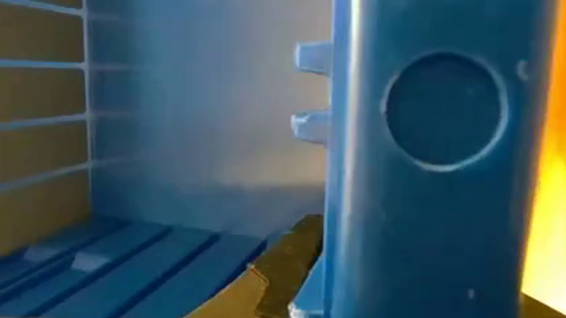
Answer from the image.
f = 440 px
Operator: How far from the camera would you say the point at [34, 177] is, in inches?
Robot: About 11.5 inches
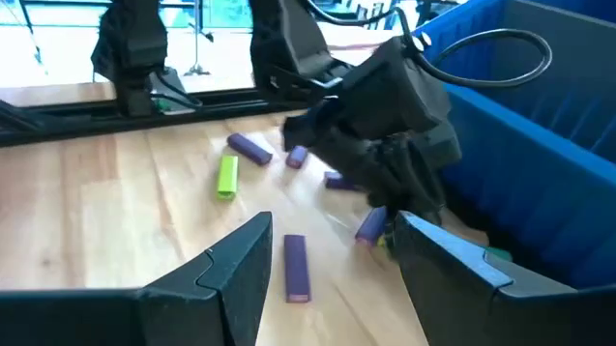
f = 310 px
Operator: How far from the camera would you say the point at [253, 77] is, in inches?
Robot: About 11.6 inches
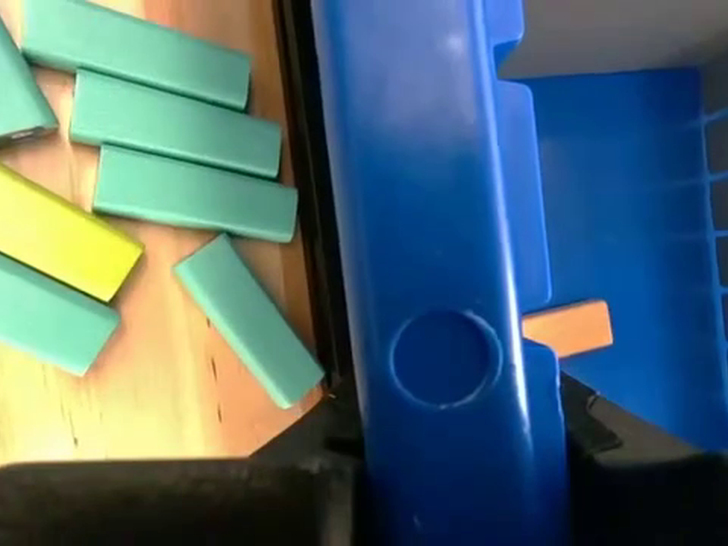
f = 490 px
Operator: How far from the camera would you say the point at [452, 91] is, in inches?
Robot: About 2.4 inches
